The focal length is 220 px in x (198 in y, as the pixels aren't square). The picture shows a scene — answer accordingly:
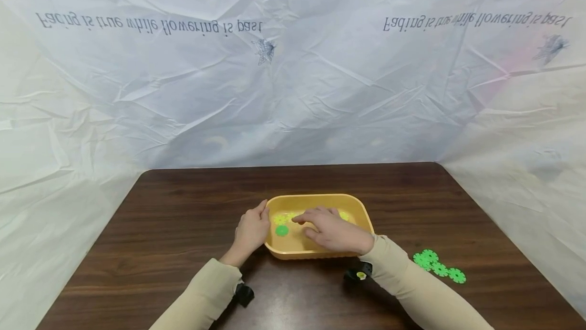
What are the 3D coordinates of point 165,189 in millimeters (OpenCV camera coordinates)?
(-378, 80, 656)

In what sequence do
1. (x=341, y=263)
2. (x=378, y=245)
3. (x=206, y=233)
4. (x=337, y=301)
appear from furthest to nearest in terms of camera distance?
(x=206, y=233)
(x=341, y=263)
(x=337, y=301)
(x=378, y=245)

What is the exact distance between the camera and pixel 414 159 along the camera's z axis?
0.759 metres

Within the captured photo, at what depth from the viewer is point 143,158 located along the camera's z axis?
2.205 ft

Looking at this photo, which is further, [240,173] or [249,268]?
[240,173]

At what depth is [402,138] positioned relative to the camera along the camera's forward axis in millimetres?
674

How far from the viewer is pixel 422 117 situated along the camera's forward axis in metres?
0.607

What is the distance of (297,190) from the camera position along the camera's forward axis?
64.2cm

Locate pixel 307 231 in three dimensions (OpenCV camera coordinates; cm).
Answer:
(2.8, 14.4, 43.5)

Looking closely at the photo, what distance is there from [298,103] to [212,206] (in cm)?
37.9

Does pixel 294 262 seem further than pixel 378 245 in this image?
Yes

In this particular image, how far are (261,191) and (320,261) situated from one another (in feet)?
0.872

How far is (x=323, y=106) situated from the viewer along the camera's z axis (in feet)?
1.763

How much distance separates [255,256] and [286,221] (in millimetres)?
119

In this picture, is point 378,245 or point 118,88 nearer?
point 378,245

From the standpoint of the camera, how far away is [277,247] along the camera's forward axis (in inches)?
20.18

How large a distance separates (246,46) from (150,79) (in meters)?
0.224

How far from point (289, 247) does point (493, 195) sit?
55.1 cm

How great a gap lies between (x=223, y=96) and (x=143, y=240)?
419mm

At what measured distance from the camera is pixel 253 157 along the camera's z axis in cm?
69.0

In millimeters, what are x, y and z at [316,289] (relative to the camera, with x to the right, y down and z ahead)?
(47, 279, 447)

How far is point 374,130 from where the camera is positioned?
0.632 m

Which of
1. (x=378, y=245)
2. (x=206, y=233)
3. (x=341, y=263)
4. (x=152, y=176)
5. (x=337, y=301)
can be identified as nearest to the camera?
(x=378, y=245)
